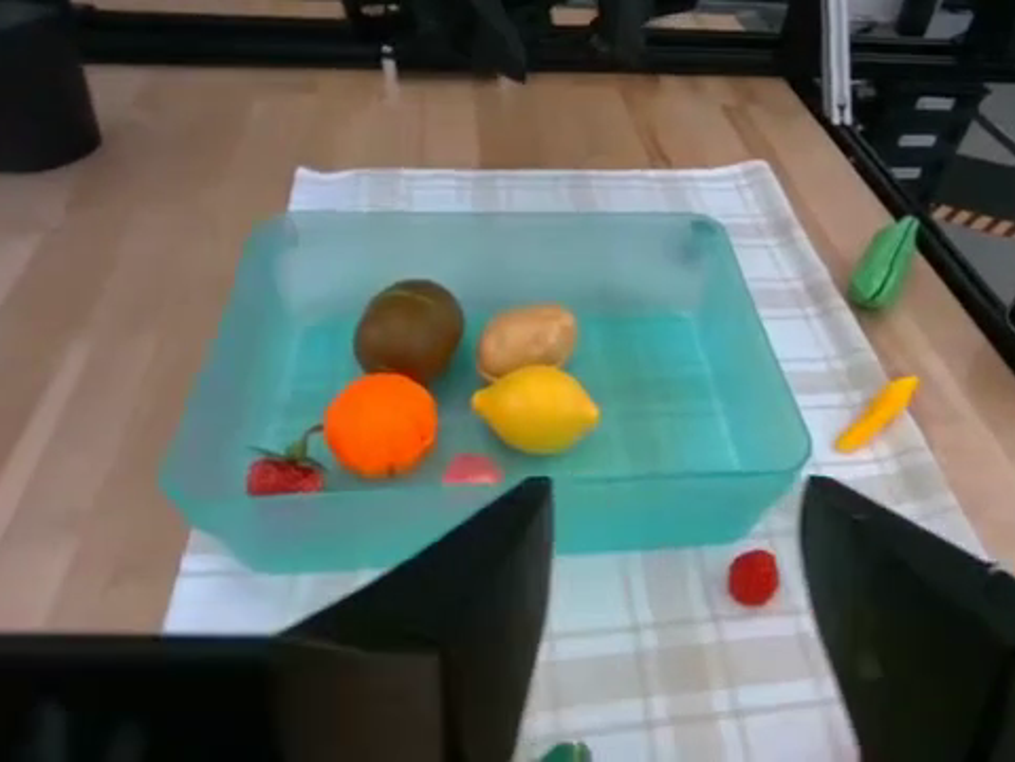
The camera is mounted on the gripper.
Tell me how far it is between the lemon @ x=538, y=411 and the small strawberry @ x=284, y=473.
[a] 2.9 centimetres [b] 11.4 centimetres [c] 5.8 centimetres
[b] 11.4 centimetres
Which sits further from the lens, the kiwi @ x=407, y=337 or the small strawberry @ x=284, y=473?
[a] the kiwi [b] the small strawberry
[a] the kiwi
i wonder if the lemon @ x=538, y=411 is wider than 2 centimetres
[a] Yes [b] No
[a] Yes
